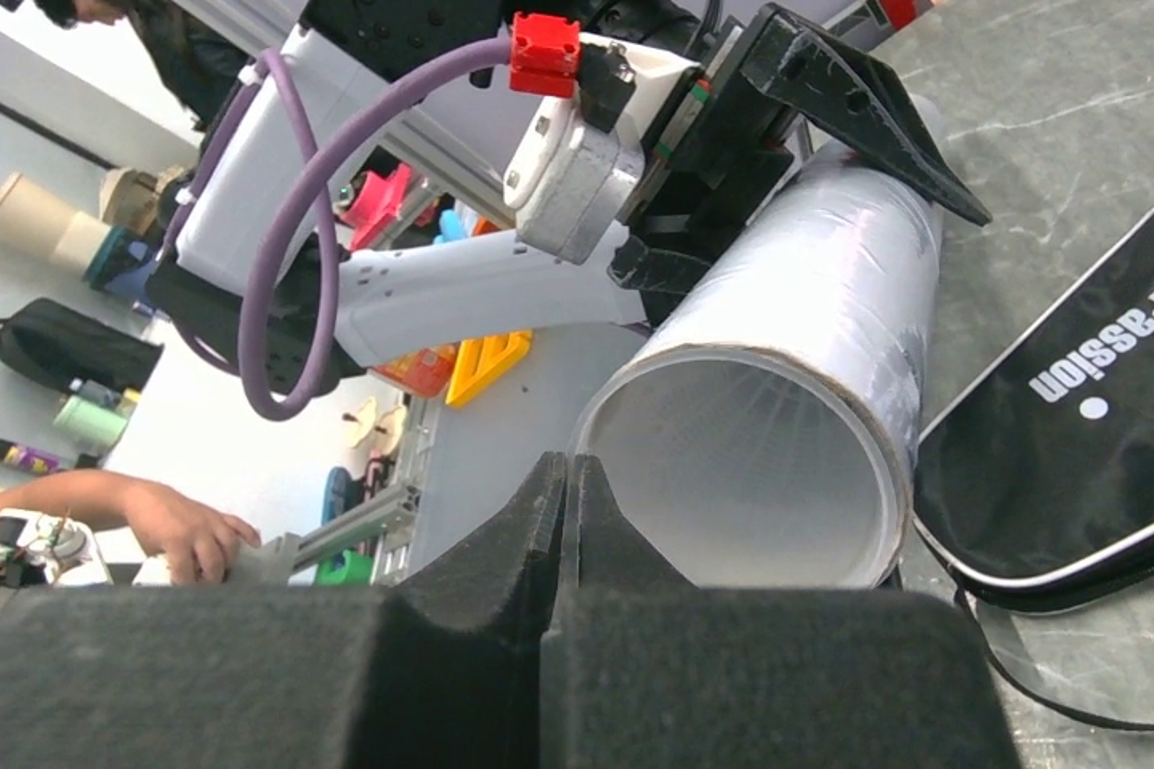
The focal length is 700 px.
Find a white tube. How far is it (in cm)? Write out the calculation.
Pixel: (747, 431)
Edges: (695, 287), (909, 480)
Span in the image = √((909 - 695)² + (480 - 287)²) = 288 px
Actual span ≈ 6.3 cm
Distance from the camera = focal length × actual span / span in the image = 700 × 6.3 / 288 = 15.3 cm
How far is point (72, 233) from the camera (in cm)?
246.5
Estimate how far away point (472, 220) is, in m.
1.05
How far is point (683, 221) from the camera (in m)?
0.29
